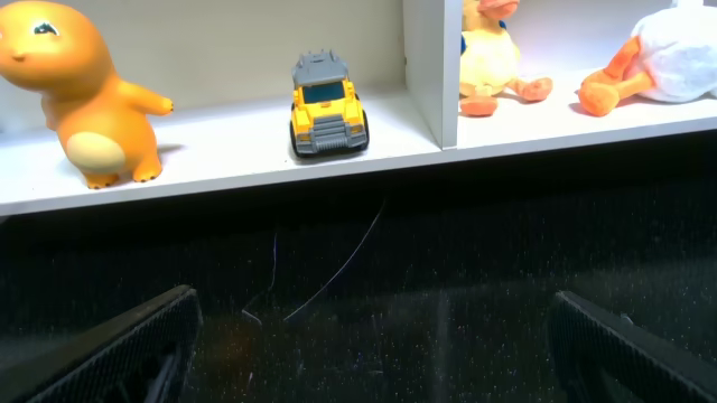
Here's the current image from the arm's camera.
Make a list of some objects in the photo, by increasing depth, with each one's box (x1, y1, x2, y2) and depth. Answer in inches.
orange dinosaur figurine: [0, 1, 174, 189], 9.5 in
white plush toy: [579, 0, 717, 116], 11.1 in
yellow toy truck: [290, 50, 370, 157], 11.1 in
yellow duck plush toy: [459, 0, 552, 116], 12.8 in

